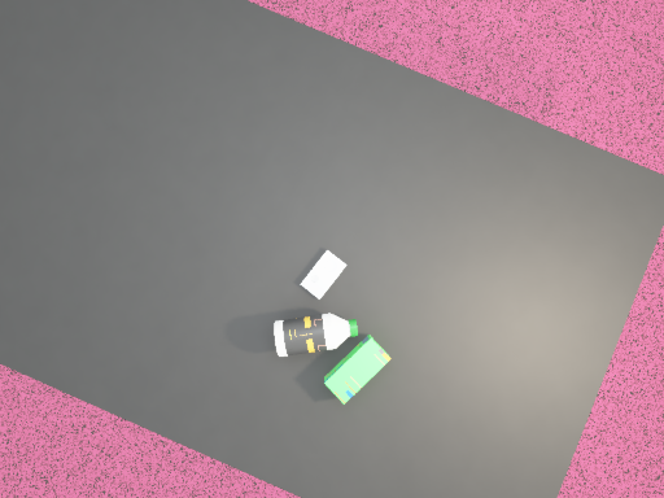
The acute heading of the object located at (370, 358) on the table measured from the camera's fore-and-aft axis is 46°.
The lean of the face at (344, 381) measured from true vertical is 90°.
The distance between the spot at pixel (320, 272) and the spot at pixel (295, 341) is 13.5cm.
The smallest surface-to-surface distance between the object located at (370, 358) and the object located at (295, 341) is 1.7cm.
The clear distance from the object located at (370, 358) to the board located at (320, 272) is 11.0cm.
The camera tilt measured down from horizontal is 87°.
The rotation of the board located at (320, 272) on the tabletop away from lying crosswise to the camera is 52°.
